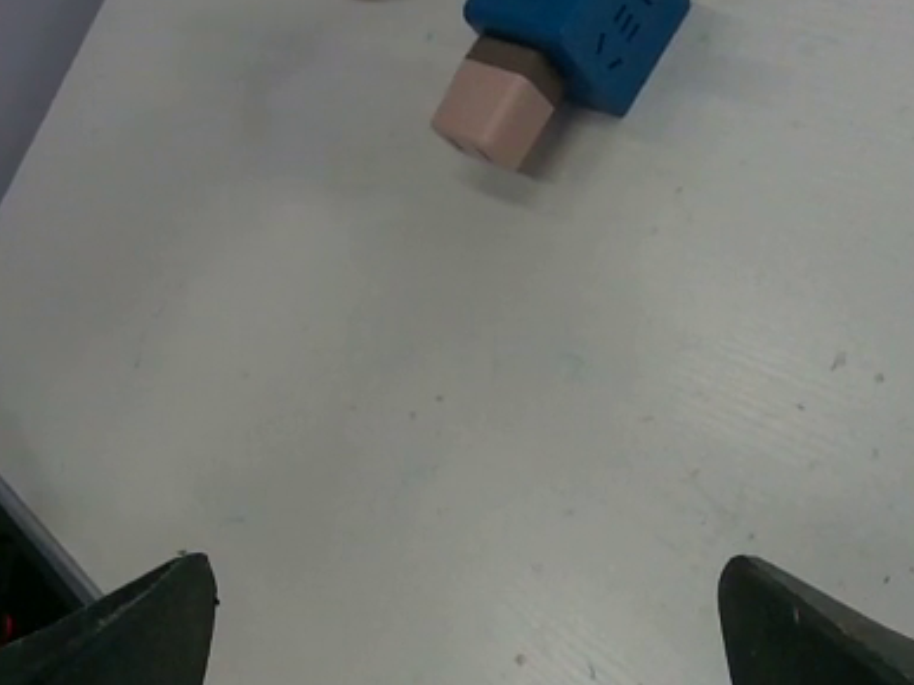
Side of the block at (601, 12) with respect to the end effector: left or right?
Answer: Right.
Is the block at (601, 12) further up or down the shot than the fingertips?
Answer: Up.
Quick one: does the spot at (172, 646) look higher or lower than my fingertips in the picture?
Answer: Lower.
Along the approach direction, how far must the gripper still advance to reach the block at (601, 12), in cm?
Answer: 28.2 centimetres.
